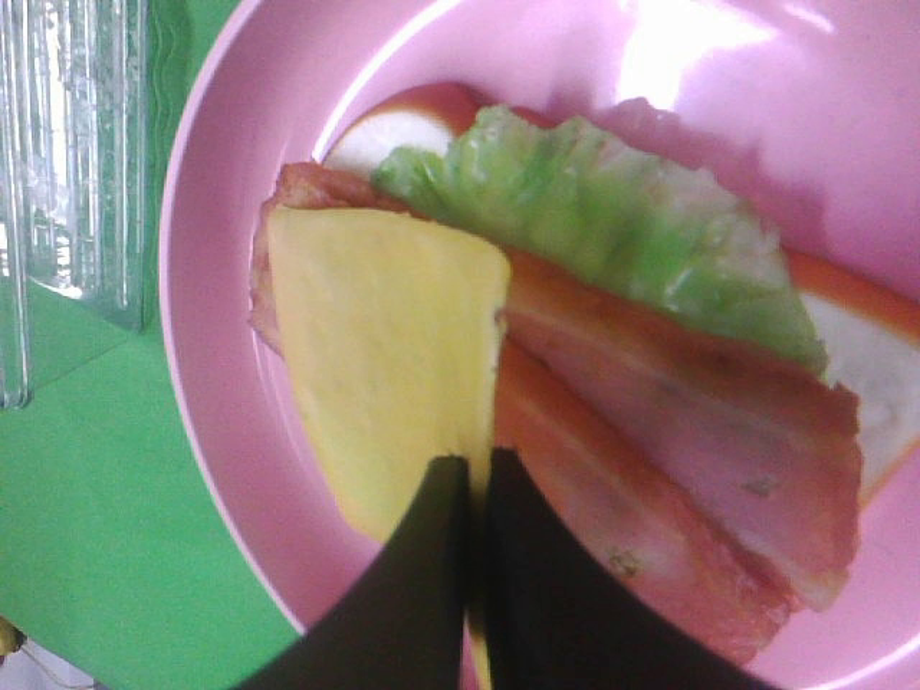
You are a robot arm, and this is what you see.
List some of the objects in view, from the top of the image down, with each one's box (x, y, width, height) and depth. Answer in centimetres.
clear plastic container: [0, 0, 147, 410]; 22.4 cm
pink bowl: [160, 0, 760, 690]; 12.9 cm
green lettuce leaf: [372, 106, 455, 266]; 12.8 cm
bacon slice: [250, 161, 160, 193]; 15.7 cm
bacon slice: [506, 252, 355, 358]; 12.2 cm
bacon slice: [496, 342, 295, 322]; 13.9 cm

